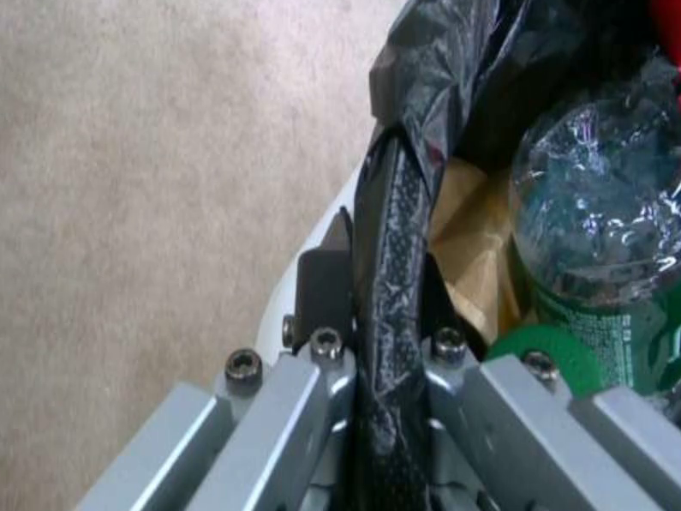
Q: How far does the camera sit from the spot at pixel [218, 160]?
A: approximately 649 millimetres
Q: Determine whether the spot at pixel [343, 153] is positioned at a distance of less than 1900 millimetres from the camera.
A: yes
Q: If you measured from the camera, would the spot at pixel [222, 219] or the spot at pixel [455, 417] be closer?
A: the spot at pixel [455, 417]
Q: Range to the spot at pixel [655, 467]?
A: approximately 68 millimetres
Q: depth of the spot at pixel [515, 222] relative to the spot at pixel [667, 225], how much more
A: approximately 24 millimetres
Q: Estimate the true distance between the spot at pixel [667, 225] and the spot at pixel [655, 467].
A: approximately 91 millimetres
